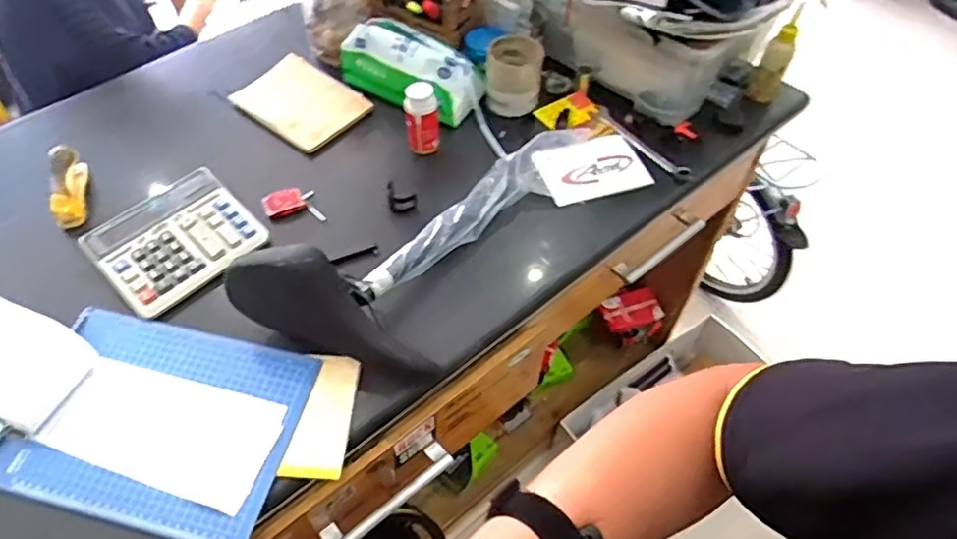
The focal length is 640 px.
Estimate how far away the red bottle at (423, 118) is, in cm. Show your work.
Edges: (419, 81), (423, 155)
Real span parallel to the image plane ≈ 10.8 cm
Apparent span = √((423 - 419)² + (155 - 81)²) = 74 px
Depth = focal length · real span / apparent span = 640 · 10.8 / 74 = 93.4 cm
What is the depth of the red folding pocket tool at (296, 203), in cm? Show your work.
Edges: (264, 211), (324, 214)
Real span parallel to the image plane ≈ 8.3 cm
Apparent span = √((324 - 264)² + (214 - 211)²) = 60 px
Depth = focal length · real span / apparent span = 640 · 8.3 / 60 = 88.5 cm
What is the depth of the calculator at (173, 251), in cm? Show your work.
Edges: (109, 283), (236, 198)
Real span parallel to the image plane ≈ 20.2 cm
Apparent span = √((236 - 109)² + (283 - 198)²) = 153 px
Depth = focal length · real span / apparent span = 640 · 20.2 / 153 = 84.5 cm
